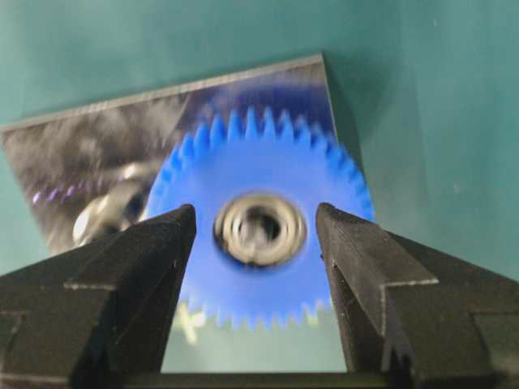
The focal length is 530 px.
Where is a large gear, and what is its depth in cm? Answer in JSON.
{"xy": [257, 244], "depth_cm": 20.2}
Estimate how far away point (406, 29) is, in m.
0.228
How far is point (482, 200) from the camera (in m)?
0.260
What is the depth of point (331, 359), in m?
0.309
